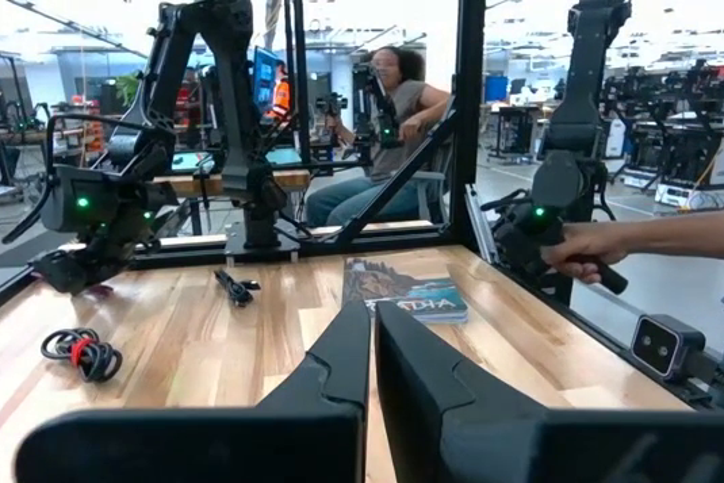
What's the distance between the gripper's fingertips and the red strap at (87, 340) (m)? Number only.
0.444
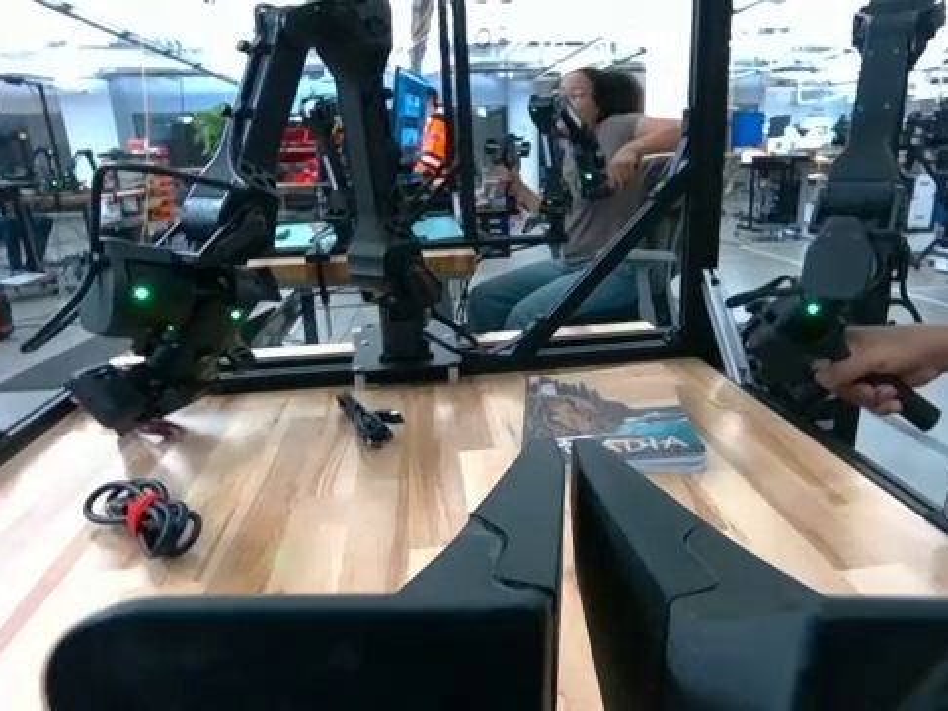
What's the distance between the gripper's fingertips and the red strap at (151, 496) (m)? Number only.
0.448
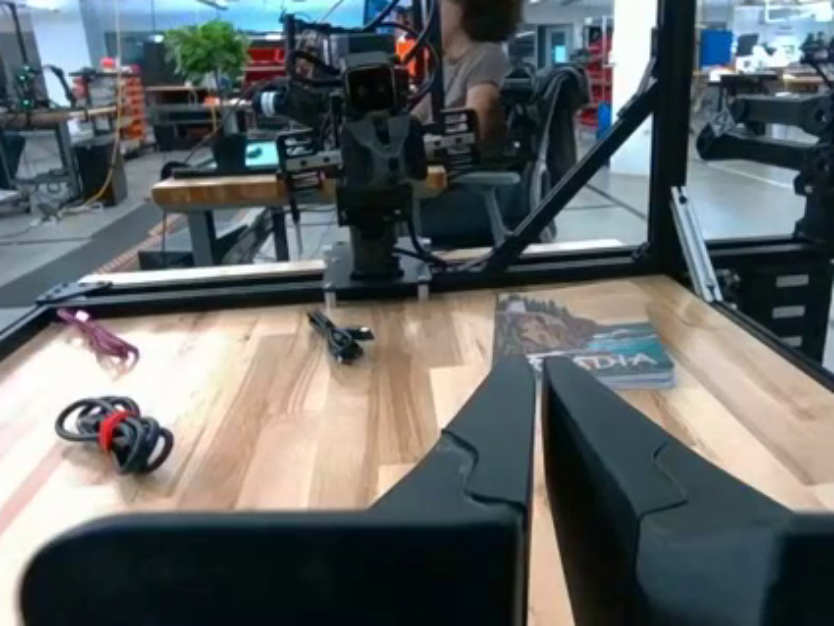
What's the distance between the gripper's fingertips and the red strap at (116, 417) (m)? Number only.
0.444
